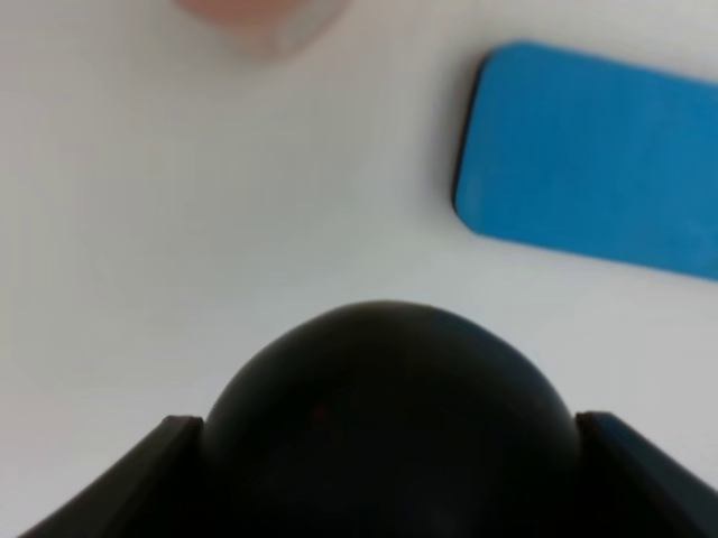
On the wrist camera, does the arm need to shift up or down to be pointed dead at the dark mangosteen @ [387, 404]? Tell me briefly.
Up, in the camera frame.
